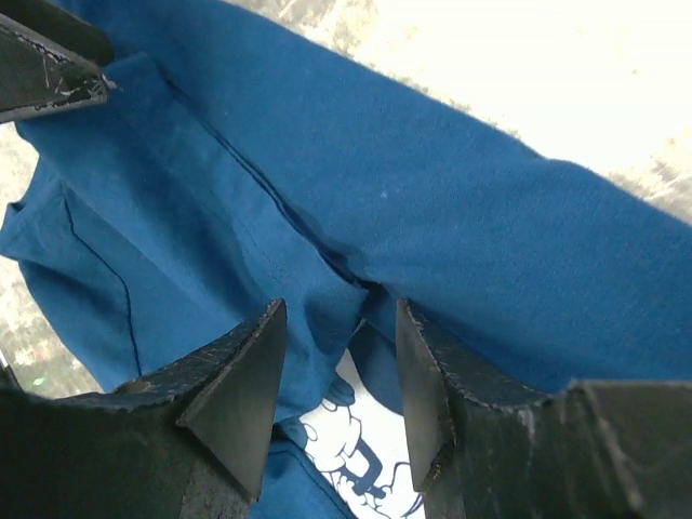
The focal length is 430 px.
The z-distance from the camera to the spot at (262, 245) is 17 centimeters.
For the spot at (173, 388) versus the spot at (344, 358), the deeper object is the spot at (344, 358).
A string stretched from the spot at (262, 245) to the spot at (353, 115) would measure 6 centimeters.
The actual distance between the spot at (373, 222) and the spot at (173, 388) is close to 9 centimeters.
